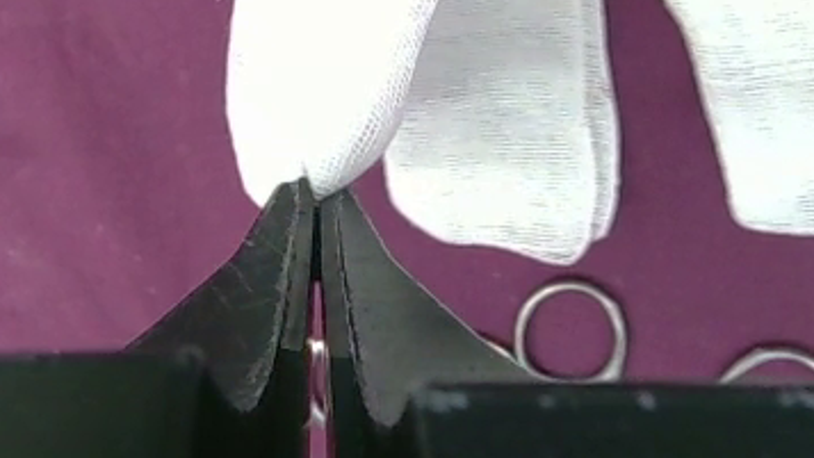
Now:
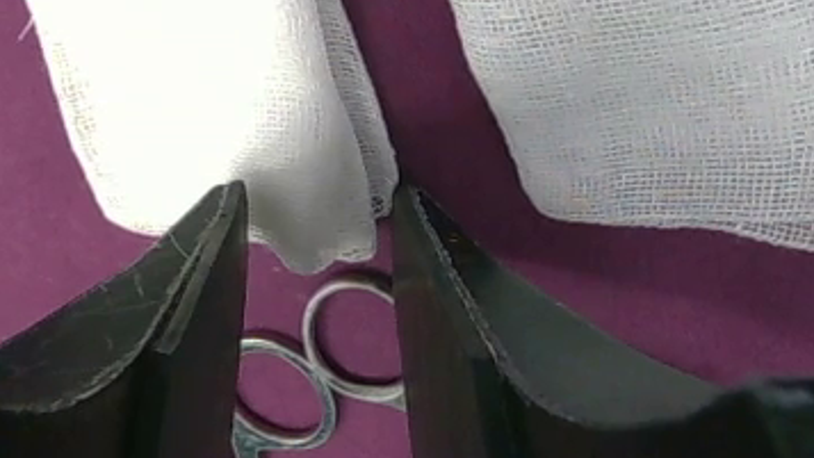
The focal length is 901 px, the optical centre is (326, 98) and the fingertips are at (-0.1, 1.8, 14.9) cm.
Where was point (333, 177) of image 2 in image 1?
[571, 189]
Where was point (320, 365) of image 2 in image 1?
[525, 362]
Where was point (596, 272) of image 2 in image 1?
[782, 275]
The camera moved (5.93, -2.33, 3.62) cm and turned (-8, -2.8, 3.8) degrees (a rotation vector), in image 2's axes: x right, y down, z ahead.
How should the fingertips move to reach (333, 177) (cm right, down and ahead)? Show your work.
Same point in image 1: (571, 189)
Lens distortion: small
Corrected for the turn = (571, 189) rotated by (8, 2.8, -3.8) degrees = (620, 45)
Shift in x = 620 - 333 = 287 px
Pixels from centre = 620 - 326 = 294 px
Depth = (focal length * move right - pixels from centre * move ahead) / shift = (901 * 5.93 - 294 * 3.62) / 287 = (5342.93 - 1064.28) / 287 = 4278.65 / 287 = 14.9 cm
Right of the camera = (x - centre x) * depth / focal length = (333 - 326) * 14.9 / 901 = 0.1 cm
Down from the camera = (y - centre y) * depth / focal length = (177 - 98) * 14.9 / 901 = 1.3 cm
From the fingertips = (right, down, depth) - fingertips = (0.1, 1.3, 14.9) - (-0.1, 1.8, 14.9) = (0.2, -0.5, 0.0) cm
Between the fingers? yes
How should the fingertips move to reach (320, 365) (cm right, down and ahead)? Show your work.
Same point in image 1: (525, 362)
Lens distortion: small
Corrected for the turn = (525, 362) rotated by (8, 2.8, -3.8) degrees = (578, 218)
Shift in x = 578 - 320 = 258 px
Pixels from centre = 578 - 326 = 252 px
Depth = (focal length * move right - pixels from centre * move ahead) / shift = (901 * 5.93 - 252 * 3.62) / 258 = (5342.93 - 912.24) / 258 = 4430.69 / 258 = 17.2 cm
Right of the camera = (x - centre x) * depth / focal length = (320 - 326) * 17.2 / 901 = -0.1 cm
Down from the camera = (y - centre y) * depth / focal length = (365 - 98) * 17.2 / 901 = 5.1 cm
From the fingertips = (right, down, depth) - fingertips = (-0.1, 5.1, 17.2) - (-0.1, 1.8, 14.9) = (0.0, 3.3, 2.3) cm
Between the fingers? no
